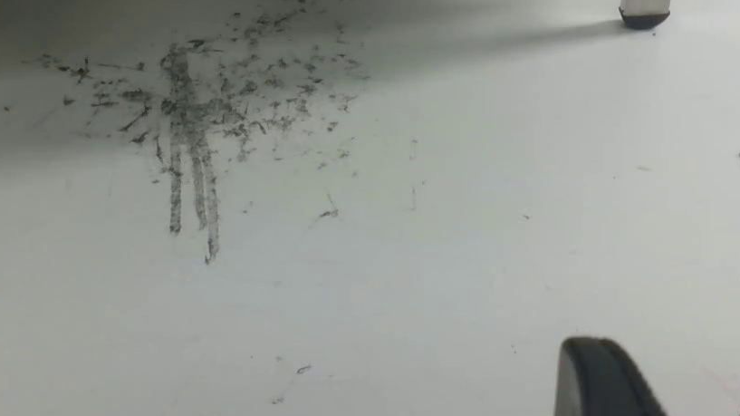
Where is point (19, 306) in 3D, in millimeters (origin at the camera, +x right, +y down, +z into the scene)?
(-128, 36, 300)

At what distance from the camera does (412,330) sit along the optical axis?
0.278 metres

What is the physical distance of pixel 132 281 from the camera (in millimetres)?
303

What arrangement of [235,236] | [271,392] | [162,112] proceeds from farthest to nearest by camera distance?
1. [162,112]
2. [235,236]
3. [271,392]

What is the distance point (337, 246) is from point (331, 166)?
0.150 feet

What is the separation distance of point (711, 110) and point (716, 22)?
0.220 feet

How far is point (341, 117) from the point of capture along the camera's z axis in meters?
0.364

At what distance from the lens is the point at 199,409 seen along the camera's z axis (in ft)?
0.861

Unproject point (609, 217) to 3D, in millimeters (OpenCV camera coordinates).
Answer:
(89, 4, 307)

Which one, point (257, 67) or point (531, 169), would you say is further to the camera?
point (257, 67)

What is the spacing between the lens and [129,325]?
289 mm

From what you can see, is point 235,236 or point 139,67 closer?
point 235,236

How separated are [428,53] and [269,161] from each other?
101 millimetres

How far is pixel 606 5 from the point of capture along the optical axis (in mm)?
409

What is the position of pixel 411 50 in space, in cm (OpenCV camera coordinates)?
(2.0, -7.6, 39.6)

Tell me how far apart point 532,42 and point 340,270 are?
163mm

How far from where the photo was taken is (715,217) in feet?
0.996

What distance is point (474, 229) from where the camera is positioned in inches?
12.16

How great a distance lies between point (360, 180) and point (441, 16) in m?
0.125

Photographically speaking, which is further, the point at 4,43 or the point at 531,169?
the point at 4,43

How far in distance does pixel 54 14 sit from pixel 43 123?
100 mm

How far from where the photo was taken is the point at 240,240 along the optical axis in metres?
0.315

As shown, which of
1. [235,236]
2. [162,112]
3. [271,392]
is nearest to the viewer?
[271,392]
